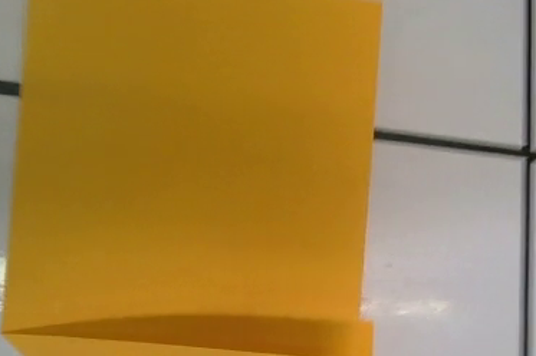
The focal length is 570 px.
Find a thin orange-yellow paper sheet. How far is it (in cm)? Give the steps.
Location: (196, 122)
Opposite edges: (10, 235), (362, 263)
Span in pixels = sqrt((362 - 10)^2 + (263 - 235)^2) = 353 px
True span ≈ 9.6 cm
Depth = focal length * true span / span in pixels = 570 * 9.6 / 353 = 15.5 cm
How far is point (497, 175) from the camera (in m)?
0.20
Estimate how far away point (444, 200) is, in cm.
19.3
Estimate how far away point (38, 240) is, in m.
0.15
